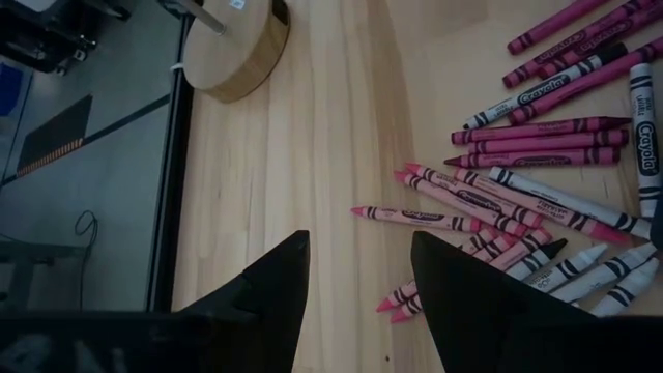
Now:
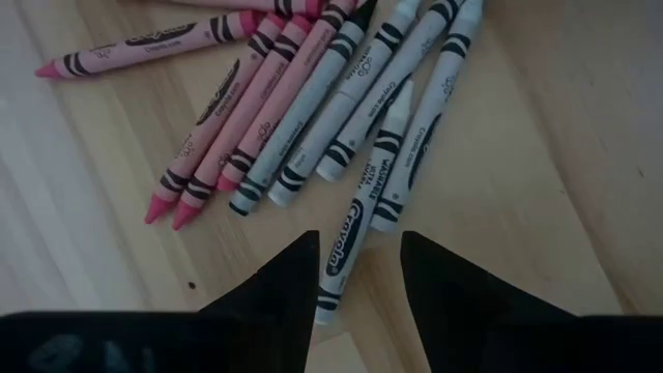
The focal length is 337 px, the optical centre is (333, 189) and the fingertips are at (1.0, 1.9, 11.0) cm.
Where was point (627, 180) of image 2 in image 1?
out of view
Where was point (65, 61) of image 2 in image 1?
[368, 210]
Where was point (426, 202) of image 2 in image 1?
out of view
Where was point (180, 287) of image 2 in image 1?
[380, 358]
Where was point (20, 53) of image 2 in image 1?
[345, 196]
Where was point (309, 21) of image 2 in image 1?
[513, 240]
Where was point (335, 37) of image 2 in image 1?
[527, 256]
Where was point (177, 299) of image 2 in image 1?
[375, 366]
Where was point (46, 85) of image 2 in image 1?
[351, 215]
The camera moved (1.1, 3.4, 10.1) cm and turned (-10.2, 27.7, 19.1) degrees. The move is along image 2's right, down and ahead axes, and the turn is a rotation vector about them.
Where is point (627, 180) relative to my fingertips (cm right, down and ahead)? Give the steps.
Match in image 1: out of view, so can't triangulate
Depth by eye ~ 11.5 cm
Right of the camera ~ 10.2 cm
Down from the camera ~ -0.3 cm
Offset = (right, down, depth) - fingertips = (10.2, -0.3, 11.5) - (1.0, 1.9, 11.0) = (9.2, -2.2, 0.5) cm
Between the fingers? no
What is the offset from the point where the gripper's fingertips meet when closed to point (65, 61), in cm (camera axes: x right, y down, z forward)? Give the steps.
Match in image 1: (368, 210)
Lens distortion: small
Corrected for the turn = (368, 210) rotated by (10.2, -27.7, -19.1) degrees = (196, 164)
Shift in x = 196 - 65 = 131 px
Pixels from centre = 196 - 333 = -137 px
Depth = (focal length * move right - pixels from centre * move ahead) / shift = (337 * 1.1 - (-137) * 10.1) / 131 = (370.7 - (-1383.7)) / 131 = 1754.4 / 131 = 13.4 cm
Right of the camera ~ -10.8 cm
Down from the camera ~ -5.2 cm
Offset = (right, down, depth) - fingertips = (-10.8, -5.2, 13.4) - (1.0, 1.9, 11.0) = (-11.8, -7.1, 2.4) cm
Between the fingers? no
